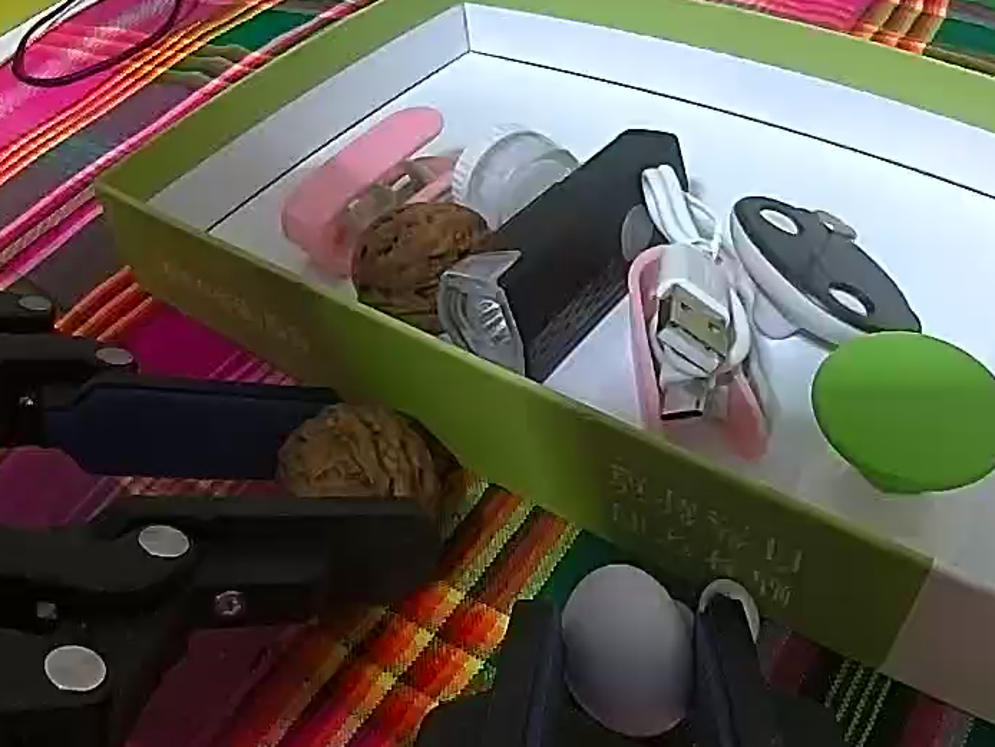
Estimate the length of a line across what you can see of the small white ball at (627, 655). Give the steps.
Actual size ~ 2.6 cm
Endpoints: (622, 564), (632, 739)
Size in pixels = sqrt((632 - 622)**2 + (739 - 564)**2) = 175 px
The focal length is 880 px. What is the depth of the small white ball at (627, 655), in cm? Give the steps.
Distance = focal length * actual size / size in pixels = 880 * 2.6 / 175 = 13.1 cm
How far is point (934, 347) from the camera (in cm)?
14.4
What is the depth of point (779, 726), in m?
0.091
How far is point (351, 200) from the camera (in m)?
0.196
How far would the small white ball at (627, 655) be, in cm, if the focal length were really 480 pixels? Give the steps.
Distance = focal length * actual size / size in pixels = 480 * 2.6 / 175 = 7.1 cm
